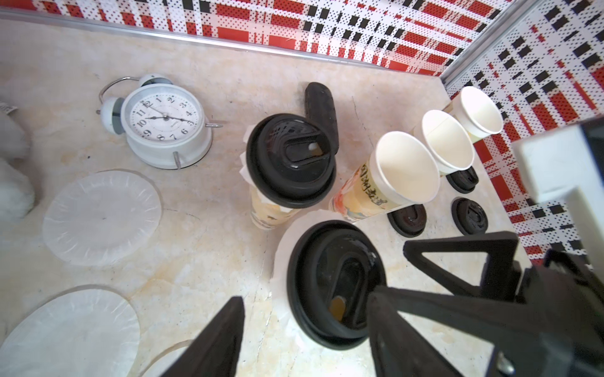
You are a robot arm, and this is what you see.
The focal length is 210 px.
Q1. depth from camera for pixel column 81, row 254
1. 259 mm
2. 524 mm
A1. 1

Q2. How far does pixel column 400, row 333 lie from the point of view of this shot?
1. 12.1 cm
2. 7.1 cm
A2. 2

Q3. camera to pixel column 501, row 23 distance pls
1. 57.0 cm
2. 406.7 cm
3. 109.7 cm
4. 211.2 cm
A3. 1

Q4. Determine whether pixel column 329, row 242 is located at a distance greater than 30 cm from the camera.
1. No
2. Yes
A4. 1

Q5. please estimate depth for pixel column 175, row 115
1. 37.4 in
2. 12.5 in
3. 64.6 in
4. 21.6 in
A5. 2

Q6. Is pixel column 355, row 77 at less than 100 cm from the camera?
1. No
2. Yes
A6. 2

